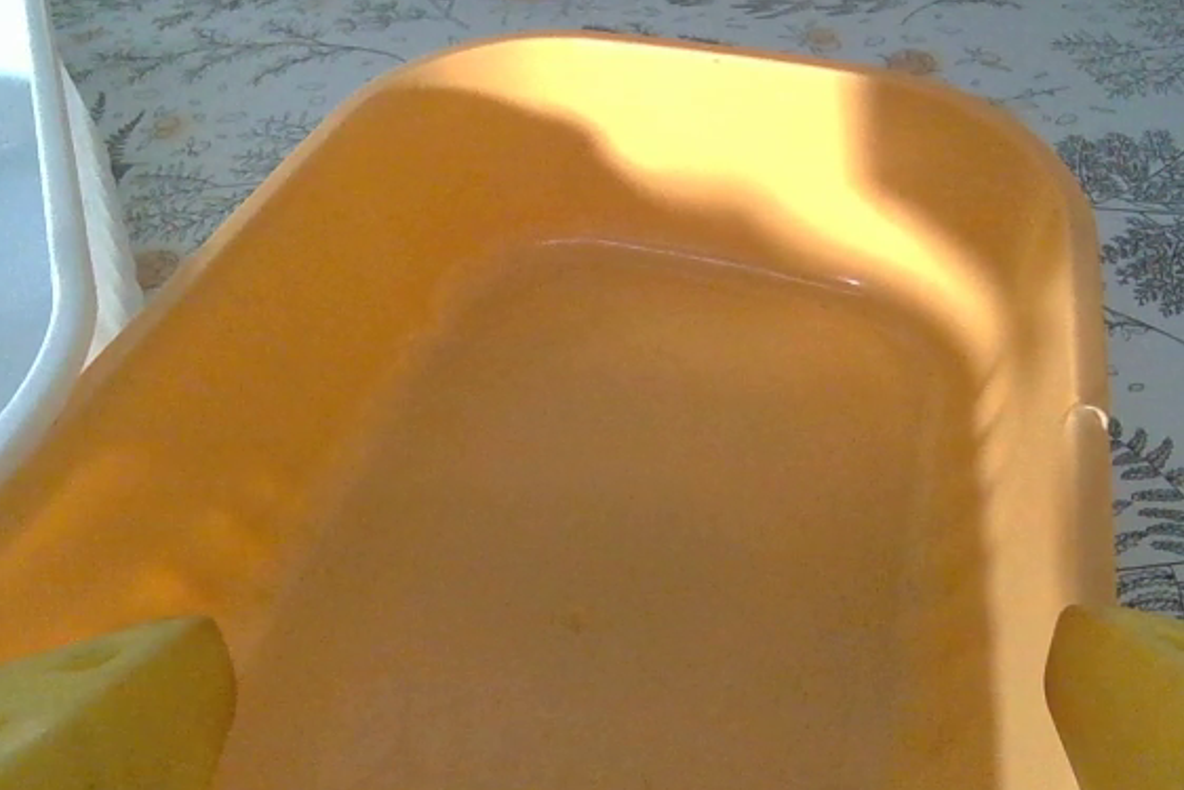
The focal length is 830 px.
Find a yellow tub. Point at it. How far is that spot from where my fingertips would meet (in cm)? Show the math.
Where the fingertips would meet: at (640, 654), depth ≈ 9.3 cm
Yellow tub: at (612, 445), depth ≈ 19.9 cm
Forward = object depth - fingertip depth = 19.9 - 9.3 = 10.6 cm
Right of the fingertips ≈ -0.5 cm
Down from the fingertips ≈ -1.0 cm
Straight-line distance = √(forward² + right² + down²) = √(10.6² + (-0.5)² + (-1.0)²) = 10.7 cm
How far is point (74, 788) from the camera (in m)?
0.07
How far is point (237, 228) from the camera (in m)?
0.17
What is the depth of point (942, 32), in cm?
32.3
